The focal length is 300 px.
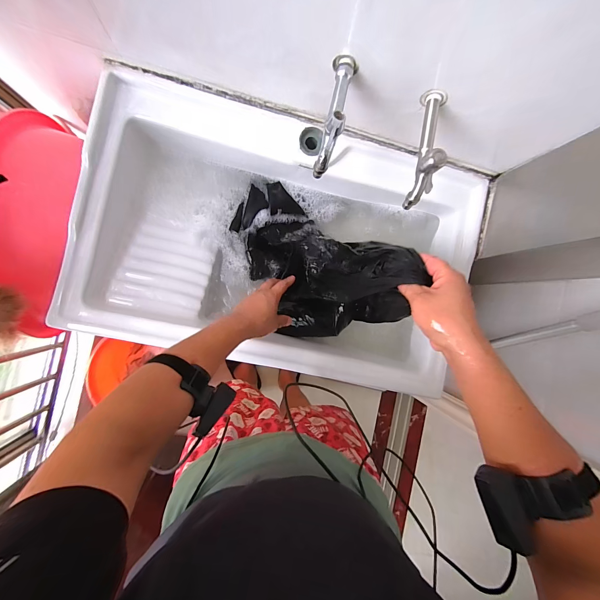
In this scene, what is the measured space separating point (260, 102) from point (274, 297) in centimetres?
38.8

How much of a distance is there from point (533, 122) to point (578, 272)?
0.326 meters

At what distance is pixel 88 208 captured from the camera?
0.574 metres

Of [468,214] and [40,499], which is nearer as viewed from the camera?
[40,499]

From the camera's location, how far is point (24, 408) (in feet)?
3.731

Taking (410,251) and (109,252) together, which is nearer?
(410,251)

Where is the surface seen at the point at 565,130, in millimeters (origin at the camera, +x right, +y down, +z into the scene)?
(490, -312, 538)

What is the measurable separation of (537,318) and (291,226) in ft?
2.145

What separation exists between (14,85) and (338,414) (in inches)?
47.95

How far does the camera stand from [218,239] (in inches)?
27.42

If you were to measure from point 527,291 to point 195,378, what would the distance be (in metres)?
0.807

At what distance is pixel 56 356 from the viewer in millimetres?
1131

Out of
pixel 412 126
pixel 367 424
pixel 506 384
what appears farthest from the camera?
pixel 367 424

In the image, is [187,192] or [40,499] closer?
[40,499]

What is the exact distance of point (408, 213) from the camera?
28.63 inches

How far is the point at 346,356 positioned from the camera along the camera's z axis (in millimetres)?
727

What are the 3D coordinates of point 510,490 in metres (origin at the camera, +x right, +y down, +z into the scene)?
(0.204, 0.184, 0.290)

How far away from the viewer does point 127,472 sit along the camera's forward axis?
1.004 feet

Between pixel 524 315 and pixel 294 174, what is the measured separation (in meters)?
0.687

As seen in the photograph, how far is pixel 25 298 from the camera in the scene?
0.621m

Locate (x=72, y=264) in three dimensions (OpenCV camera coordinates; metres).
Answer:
(-0.434, -0.069, 0.577)

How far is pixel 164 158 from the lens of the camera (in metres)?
0.676

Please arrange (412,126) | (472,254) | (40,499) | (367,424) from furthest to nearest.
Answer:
1. (367,424)
2. (472,254)
3. (412,126)
4. (40,499)
